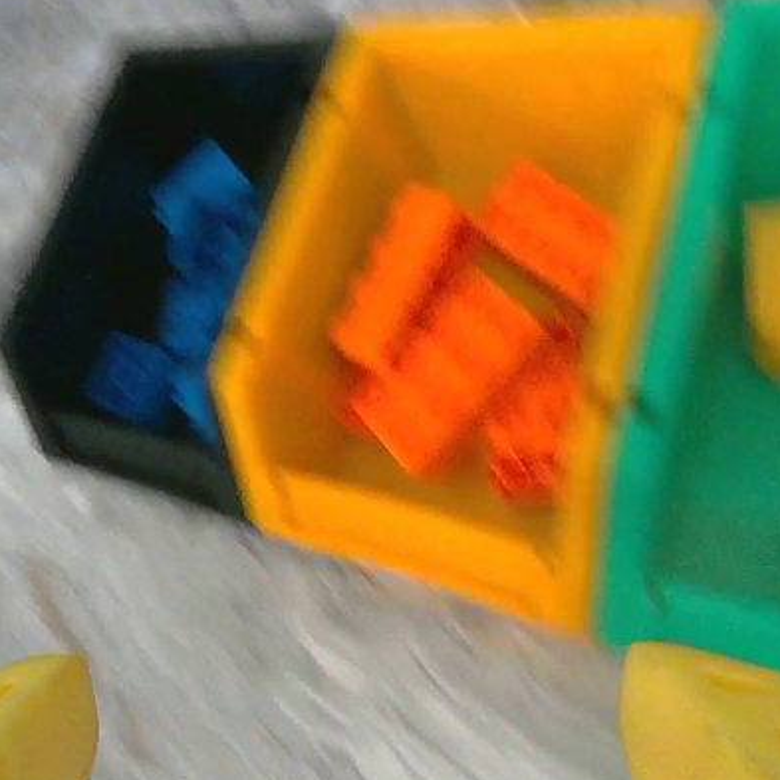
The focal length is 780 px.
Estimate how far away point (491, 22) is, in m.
0.248
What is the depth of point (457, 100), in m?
0.278
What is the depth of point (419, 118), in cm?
29.5
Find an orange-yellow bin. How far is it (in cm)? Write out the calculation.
Position in the image: (586, 94)
Opposite edges: (385, 567), (501, 16)
Span in the image = sqrt((501 - 385)^2 + (567 - 16)^2) = 563 px
Physical span: about 18.1 cm
Depth = focal length * physical span / span in the image = 780 * 18.1 / 563 = 25.1 cm
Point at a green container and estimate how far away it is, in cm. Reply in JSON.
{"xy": [709, 570], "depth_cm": 23.7}
